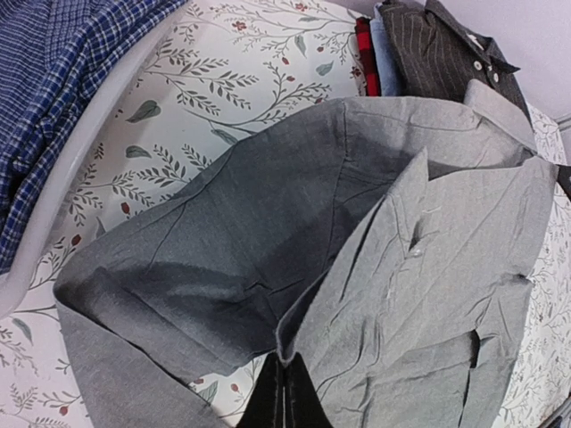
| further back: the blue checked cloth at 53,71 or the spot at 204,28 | the spot at 204,28 |
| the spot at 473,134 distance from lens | 22.9 centimeters |
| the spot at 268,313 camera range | 23.5 centimeters |
